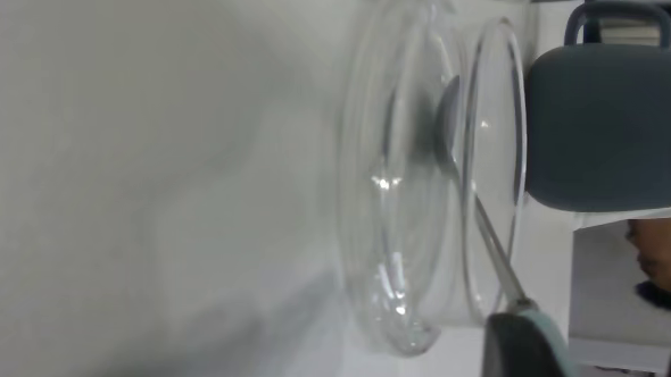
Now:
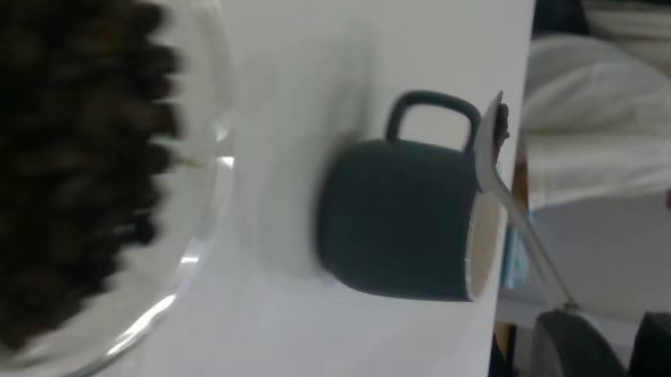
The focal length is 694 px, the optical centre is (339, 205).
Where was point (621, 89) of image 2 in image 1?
hidden
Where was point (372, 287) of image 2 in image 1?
[585, 190]
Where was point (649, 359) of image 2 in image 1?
on the gripper
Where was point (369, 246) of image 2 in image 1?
[590, 139]
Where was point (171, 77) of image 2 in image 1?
out of view
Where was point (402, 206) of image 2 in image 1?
[627, 91]
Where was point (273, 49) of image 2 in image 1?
out of view
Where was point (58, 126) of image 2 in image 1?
out of view
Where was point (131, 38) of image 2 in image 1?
out of view
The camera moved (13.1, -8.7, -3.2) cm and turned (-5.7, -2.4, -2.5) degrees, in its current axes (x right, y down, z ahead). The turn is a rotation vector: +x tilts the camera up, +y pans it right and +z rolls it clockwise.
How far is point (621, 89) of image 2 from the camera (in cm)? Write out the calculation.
Same point in image 1: hidden, so can't triangulate
Depth ≈ 133.3 cm
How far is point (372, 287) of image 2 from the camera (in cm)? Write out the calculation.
Same point in image 1: (585, 190)
Lens distortion: small
Corrected for the turn = (585, 190) rotated by (5.7, 2.4, 2.5) degrees = (622, 131)
Disparity in x = 622 - 372 = 250 px
Pixels from centre = 622 - 339 = 283 px
Depth = (focal length * move right - pixels from centre * move ahead) / disparity = (694 * 13.1 - 283 * (-3.2)) / 250 = (9091.4 - (-905.6)) / 250 = 9997 / 250 = 40.0 cm
